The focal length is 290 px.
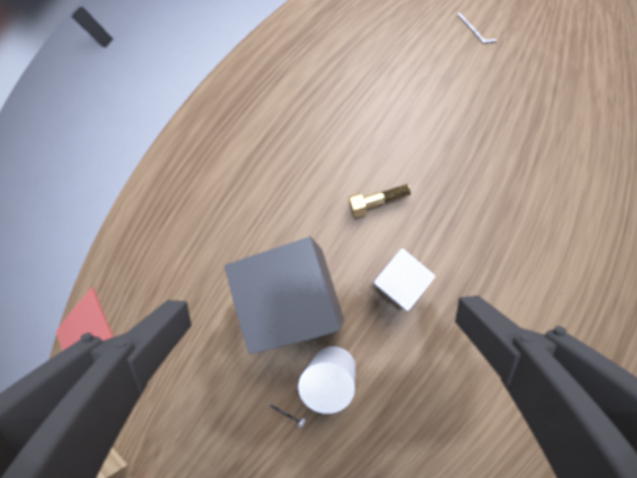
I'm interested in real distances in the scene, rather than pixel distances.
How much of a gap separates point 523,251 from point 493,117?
10.3cm

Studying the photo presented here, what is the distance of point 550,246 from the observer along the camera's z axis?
0.525ft

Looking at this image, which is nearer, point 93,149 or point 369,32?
point 369,32

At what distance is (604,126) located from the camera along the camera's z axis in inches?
6.48

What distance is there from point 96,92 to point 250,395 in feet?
6.760

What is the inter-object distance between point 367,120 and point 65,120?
221.9cm

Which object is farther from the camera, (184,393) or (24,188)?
(24,188)

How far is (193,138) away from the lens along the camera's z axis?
0.212 meters

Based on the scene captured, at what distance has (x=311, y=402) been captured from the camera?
129 millimetres

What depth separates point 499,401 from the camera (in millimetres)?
148

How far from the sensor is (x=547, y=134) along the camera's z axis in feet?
0.567

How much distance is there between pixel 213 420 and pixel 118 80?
191.9 centimetres

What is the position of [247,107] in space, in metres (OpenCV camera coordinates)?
(-0.056, -0.104, 0.209)

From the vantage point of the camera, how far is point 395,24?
0.207m

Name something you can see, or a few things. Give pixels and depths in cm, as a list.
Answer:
- cube (284, 296): 13.4 cm
- hex key (474, 32): 19.4 cm
- cylinder (329, 381): 13.0 cm
- block (403, 280): 14.9 cm
- bolt (376, 198): 17.3 cm

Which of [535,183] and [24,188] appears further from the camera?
[24,188]

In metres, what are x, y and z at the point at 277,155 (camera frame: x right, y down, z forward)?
(-0.029, -0.059, 0.198)

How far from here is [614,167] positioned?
0.519ft
